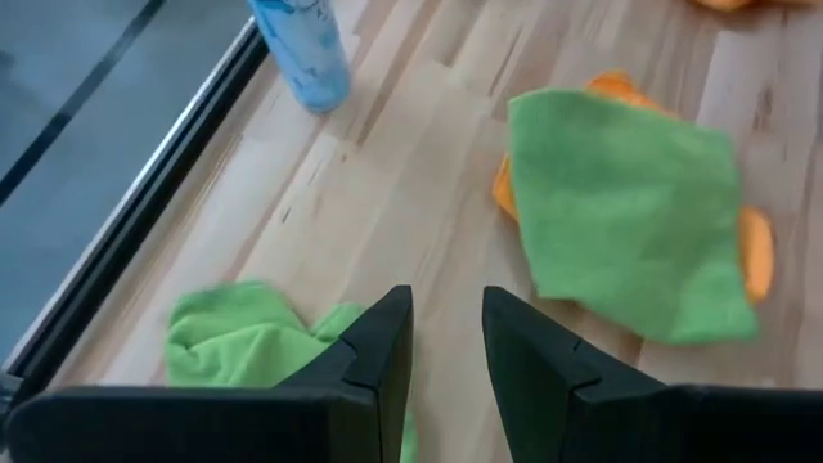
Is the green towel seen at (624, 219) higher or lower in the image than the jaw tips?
higher
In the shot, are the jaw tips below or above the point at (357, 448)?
above
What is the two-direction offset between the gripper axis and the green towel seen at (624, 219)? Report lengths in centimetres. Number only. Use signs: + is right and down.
13.2, 3.1
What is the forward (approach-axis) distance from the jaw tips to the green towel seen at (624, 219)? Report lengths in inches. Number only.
6.8
